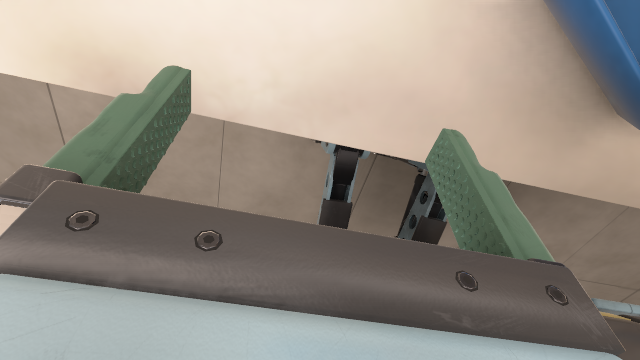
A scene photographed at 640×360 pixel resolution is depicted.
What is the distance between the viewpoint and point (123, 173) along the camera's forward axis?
0.091 meters

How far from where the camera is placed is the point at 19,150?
3.993 feet

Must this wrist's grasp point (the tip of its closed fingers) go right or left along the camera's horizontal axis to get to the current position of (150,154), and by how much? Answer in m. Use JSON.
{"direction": "left", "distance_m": 0.054}

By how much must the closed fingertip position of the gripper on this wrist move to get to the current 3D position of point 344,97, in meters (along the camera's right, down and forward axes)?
(0.023, -0.047, 0.151)

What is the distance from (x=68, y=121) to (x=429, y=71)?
1282mm

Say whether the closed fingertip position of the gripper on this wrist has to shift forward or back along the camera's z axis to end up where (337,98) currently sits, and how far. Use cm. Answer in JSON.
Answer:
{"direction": "forward", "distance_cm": 15.2}

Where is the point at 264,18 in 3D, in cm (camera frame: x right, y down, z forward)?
(-4.3, -12.5, 26.0)

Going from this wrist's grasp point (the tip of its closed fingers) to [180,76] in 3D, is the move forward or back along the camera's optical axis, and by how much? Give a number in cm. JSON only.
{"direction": "back", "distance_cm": 2.1}

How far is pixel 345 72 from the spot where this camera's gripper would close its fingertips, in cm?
15.3

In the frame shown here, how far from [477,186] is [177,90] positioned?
11.5 cm

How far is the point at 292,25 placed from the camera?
0.263 metres

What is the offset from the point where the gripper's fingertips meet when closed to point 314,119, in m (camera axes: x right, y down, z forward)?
(-0.005, -0.030, 0.166)

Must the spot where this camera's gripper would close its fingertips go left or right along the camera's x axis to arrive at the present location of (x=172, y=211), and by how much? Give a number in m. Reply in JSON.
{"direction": "left", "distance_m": 0.027}

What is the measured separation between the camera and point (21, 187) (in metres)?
0.069

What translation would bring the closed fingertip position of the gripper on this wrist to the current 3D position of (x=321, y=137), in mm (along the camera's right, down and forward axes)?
(2, -15, 178)

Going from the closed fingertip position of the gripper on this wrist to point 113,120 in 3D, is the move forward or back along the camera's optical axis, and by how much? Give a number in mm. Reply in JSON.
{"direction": "back", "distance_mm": 52}

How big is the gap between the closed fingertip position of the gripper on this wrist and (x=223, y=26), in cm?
16.5

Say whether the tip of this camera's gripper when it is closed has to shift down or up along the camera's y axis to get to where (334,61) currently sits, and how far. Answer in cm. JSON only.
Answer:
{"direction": "up", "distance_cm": 7.2}

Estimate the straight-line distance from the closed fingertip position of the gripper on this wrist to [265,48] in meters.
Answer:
0.154

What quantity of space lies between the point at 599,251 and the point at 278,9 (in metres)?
1.935
